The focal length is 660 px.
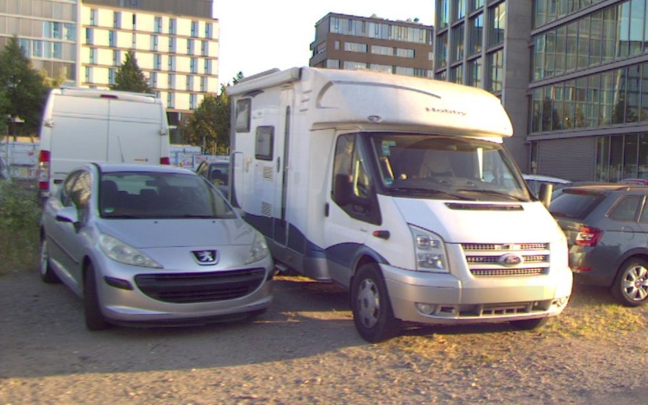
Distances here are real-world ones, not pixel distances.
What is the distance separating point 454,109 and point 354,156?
116 cm

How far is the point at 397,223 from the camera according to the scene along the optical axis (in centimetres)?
572

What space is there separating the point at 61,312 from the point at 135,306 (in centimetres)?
123

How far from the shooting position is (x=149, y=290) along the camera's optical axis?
6049mm

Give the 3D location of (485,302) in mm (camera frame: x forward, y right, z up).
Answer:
(5532, 1383, -824)

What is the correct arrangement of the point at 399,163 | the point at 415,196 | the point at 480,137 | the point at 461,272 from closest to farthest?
the point at 461,272 < the point at 415,196 < the point at 480,137 < the point at 399,163

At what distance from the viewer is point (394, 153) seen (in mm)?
9000

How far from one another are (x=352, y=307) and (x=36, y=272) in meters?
4.42

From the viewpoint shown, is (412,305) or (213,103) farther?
(213,103)

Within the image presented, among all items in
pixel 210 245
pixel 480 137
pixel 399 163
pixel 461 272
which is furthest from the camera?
pixel 399 163

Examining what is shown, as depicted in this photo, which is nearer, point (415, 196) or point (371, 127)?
point (415, 196)

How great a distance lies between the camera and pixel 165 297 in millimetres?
6119

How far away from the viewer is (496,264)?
5.65 m

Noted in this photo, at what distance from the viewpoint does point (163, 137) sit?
12.0 m

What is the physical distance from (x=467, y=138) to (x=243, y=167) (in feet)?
12.7

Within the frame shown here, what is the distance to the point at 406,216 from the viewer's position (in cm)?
572

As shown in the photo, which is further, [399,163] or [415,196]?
[399,163]

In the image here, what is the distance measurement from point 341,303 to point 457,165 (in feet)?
6.82

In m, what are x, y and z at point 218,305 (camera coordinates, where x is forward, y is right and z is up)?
(6.25, -0.94, -0.91)

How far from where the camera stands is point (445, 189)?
6065 mm

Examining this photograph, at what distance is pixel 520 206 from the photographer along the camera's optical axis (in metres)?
6.12

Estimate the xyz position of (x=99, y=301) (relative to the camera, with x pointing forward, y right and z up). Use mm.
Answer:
(6165, -1937, -833)

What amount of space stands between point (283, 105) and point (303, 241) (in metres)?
1.69
